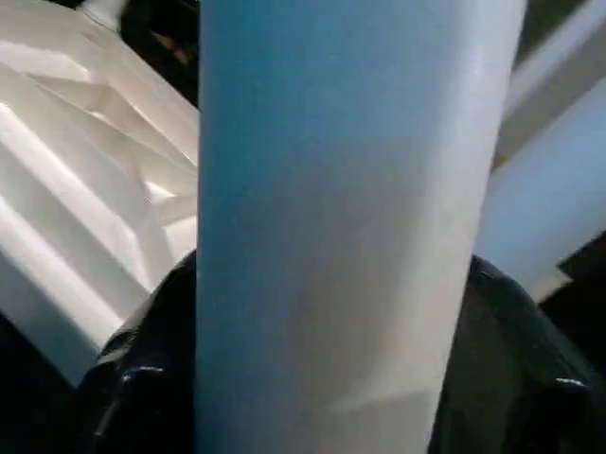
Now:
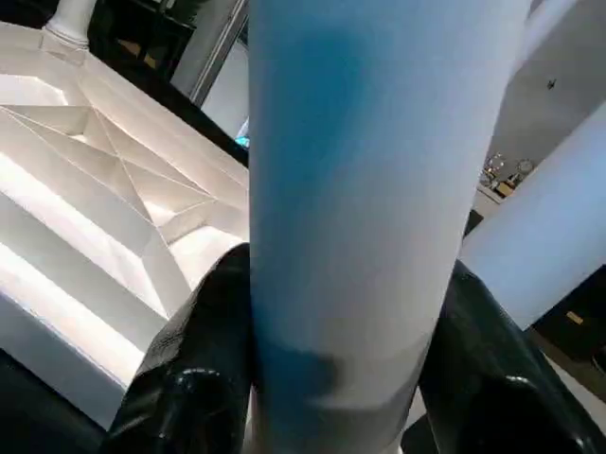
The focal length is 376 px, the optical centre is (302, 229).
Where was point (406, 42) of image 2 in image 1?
out of view
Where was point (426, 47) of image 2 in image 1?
out of view
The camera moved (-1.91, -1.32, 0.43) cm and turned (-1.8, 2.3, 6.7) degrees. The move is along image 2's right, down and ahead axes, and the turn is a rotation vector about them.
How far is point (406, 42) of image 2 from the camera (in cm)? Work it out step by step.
In image 1: out of view, so can't triangulate
Estimated depth ≈ 4.9 cm
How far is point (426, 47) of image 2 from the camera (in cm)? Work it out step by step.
In image 1: out of view, so can't triangulate
Estimated depth ≈ 5.0 cm
